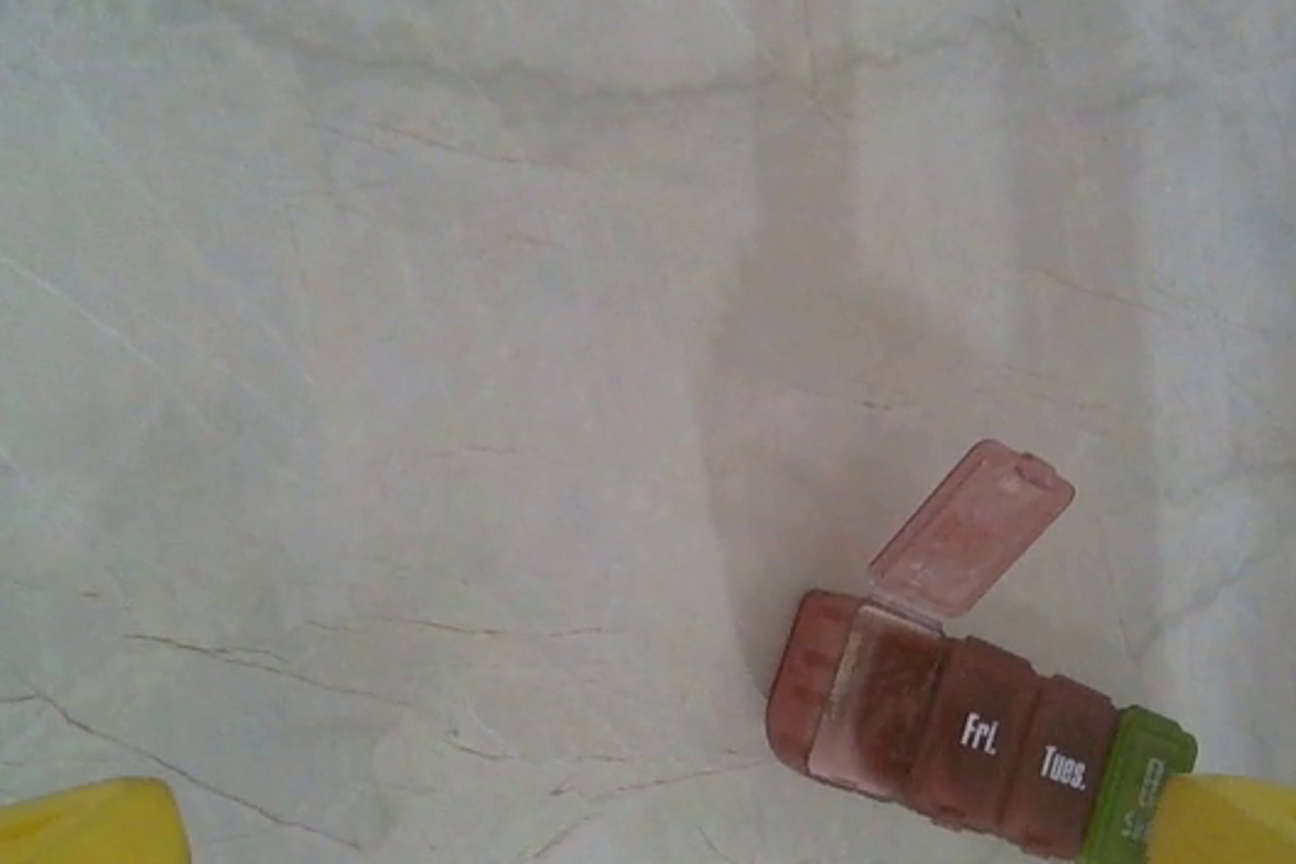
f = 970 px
The way the pill organizer @ (968,737) must go, vertically in the frame, to land at the end dark red lid is up.
For horizontal centring in the image, the end dark red lid has to move to the left.
